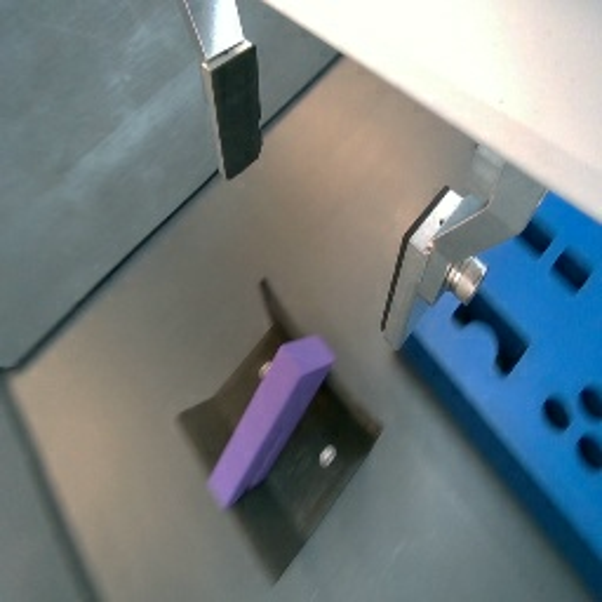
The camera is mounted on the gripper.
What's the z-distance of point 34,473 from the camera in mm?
around 319 mm
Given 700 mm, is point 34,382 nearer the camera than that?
yes
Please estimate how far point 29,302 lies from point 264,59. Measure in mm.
around 308 mm
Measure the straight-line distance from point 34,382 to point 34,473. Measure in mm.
around 68 mm
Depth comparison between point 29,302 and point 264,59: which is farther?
point 264,59
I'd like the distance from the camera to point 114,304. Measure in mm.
around 370 mm
